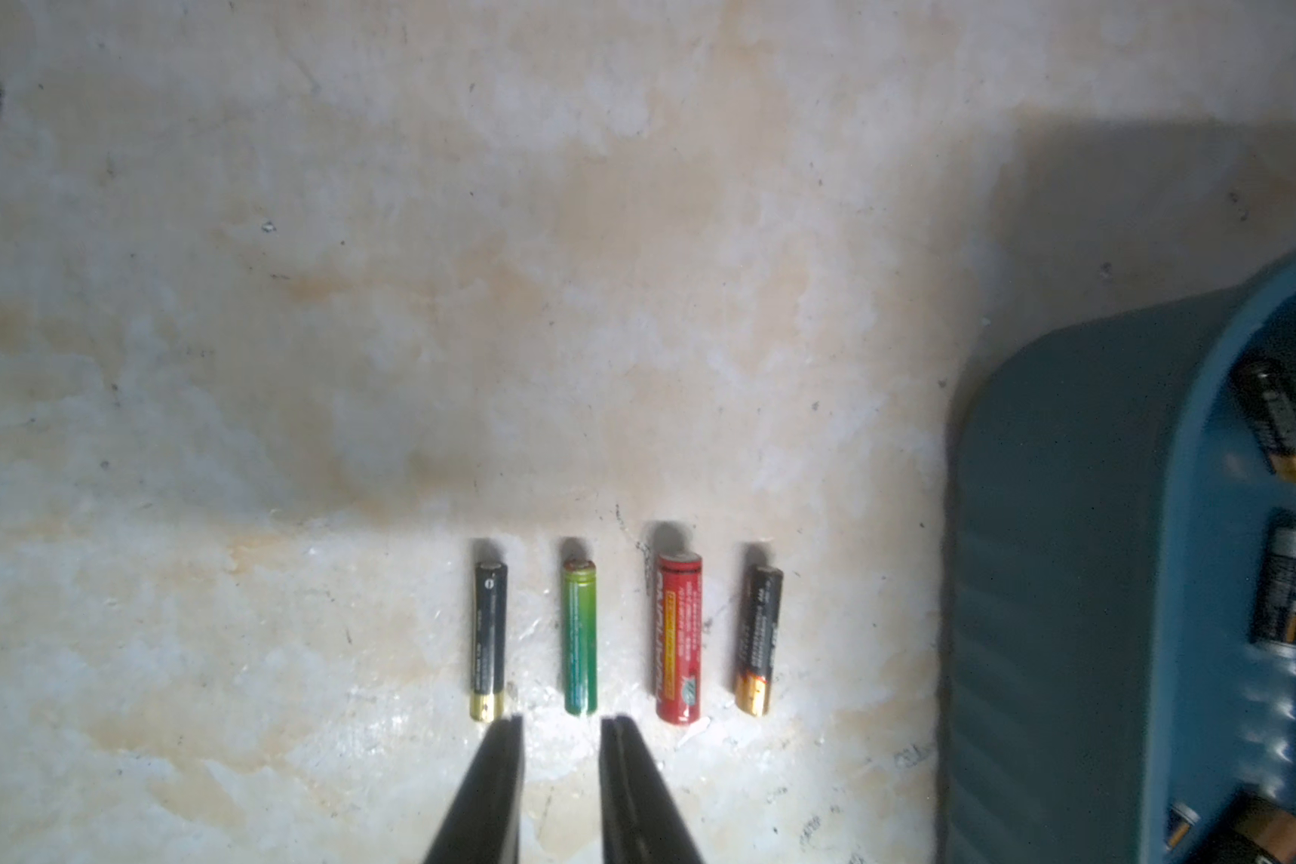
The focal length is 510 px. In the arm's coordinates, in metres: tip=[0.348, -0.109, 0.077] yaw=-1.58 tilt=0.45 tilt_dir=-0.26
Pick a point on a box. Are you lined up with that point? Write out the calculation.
Box: pixel (1060, 587)
Going straight down, the gripper lands at: (551, 620)
Error right in the picture ≈ 0.124 m
Error up in the picture ≈ 0.018 m
Picture right, in the arm's axes = (cos(yaw), sin(yaw)) = (cos(-1.58), sin(-1.58)) = (-0.009, -1.000)
Picture up, in the arm's axes = (-sin(yaw), cos(yaw)) = (1.000, -0.009)
Move = error right · picture right + error up · picture up = 0.124 · (-0.009, -1.000) + 0.018 · (1.000, -0.009) = (0.017, -0.124) m
Target = tip + move = (0.348, -0.109) + (0.017, -0.124) = (0.365, -0.233) m
Length of the move = √(0.017² + (-0.124)²) = 0.125 m
Lined up (within 0.02 m)? 0.125 ≥ 0.02, so no
